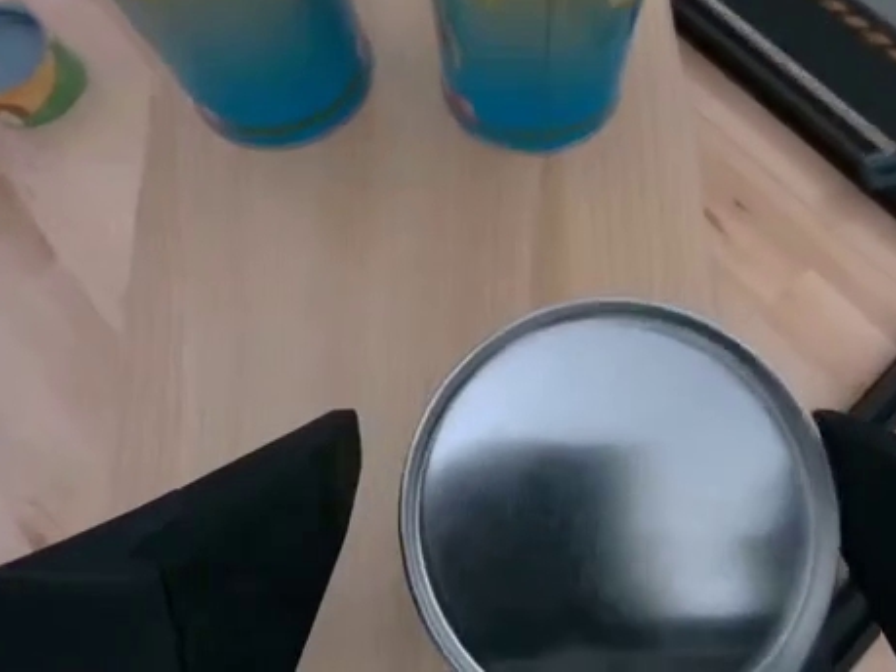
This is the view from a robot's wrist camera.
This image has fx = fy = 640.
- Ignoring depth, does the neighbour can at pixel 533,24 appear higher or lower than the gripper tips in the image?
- Higher
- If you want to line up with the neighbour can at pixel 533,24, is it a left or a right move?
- Left
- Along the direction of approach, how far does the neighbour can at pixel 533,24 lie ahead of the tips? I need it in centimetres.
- Around 9.0 cm
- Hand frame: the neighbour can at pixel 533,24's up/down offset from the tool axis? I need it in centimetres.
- Up: 7.1 cm
